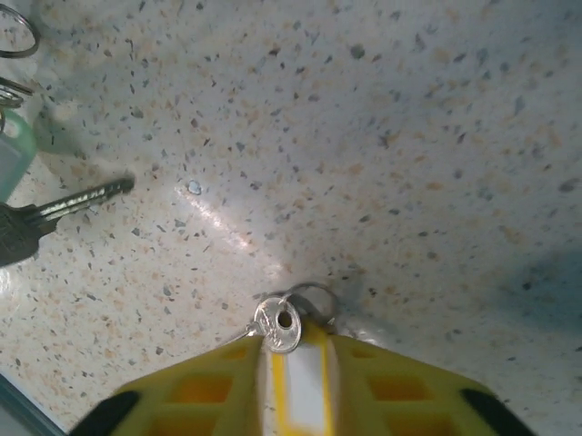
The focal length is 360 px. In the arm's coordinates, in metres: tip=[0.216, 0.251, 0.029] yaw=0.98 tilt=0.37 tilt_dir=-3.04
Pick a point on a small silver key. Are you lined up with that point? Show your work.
Small silver key: at (25, 224)
Where the gripper would land: (310, 324)
Error right in the picture ~ -0.084 m
Error up in the picture ~ 0.032 m
Picture right, in the arm's axes = (cos(yaw), sin(yaw)) = (cos(0.98), sin(0.98)) = (0.557, 0.830)
Picture up, in the arm's axes = (-sin(yaw), cos(yaw)) = (-0.830, 0.557)
Move = error right * picture right + error up * picture up = -0.084 * (0.557, 0.830) + 0.032 * (-0.830, 0.557) = (-0.073, -0.052) m
New position = tip + move = (0.216, 0.251) + (-0.073, -0.052) = (0.143, 0.199) m
Length of the move = sqrt((-0.073)**2 + (-0.052)**2) = 0.090 m
Lined up (within 0.02 m)? 0.090 >= 0.02, so no
